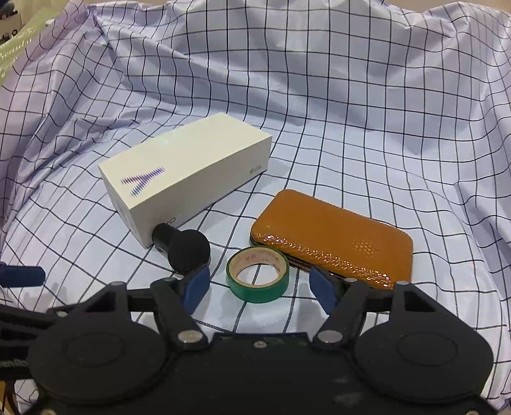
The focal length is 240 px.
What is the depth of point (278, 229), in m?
0.212
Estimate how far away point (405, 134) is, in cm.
33.5
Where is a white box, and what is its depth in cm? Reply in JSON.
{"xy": [171, 176], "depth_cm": 20.4}
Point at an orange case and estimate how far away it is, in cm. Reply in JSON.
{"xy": [316, 232], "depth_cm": 21.0}
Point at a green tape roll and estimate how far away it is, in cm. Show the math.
Pixel: (265, 293)
Edge pixels: (226, 274), (288, 274)
Size in the image = 288 - 226 = 62 px
Real size ≈ 4.7 cm
Depth = focal length × real size / size in the image = 240 × 4.7 / 62 = 18.2 cm
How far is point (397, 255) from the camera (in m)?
0.191
